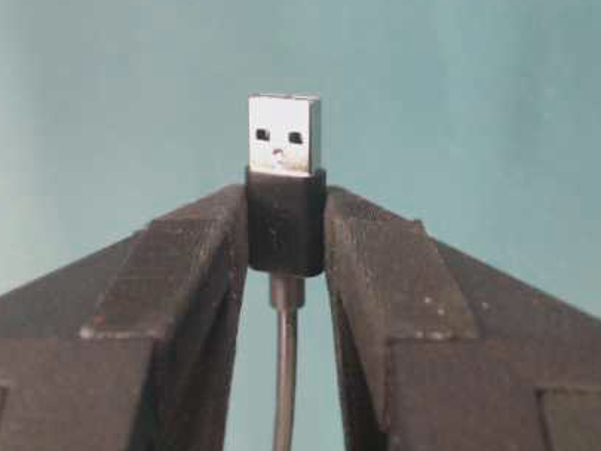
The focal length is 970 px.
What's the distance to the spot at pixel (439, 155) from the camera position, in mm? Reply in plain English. The z-distance from the camera to the spot at pixel (439, 155) is 209 mm.
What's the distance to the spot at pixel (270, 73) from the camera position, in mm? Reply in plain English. The estimated depth of the spot at pixel (270, 73) from the camera is 211 mm.
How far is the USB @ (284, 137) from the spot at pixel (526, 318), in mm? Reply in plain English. Going straight from the USB @ (284, 137) to the spot at pixel (526, 318) covers 74 mm.
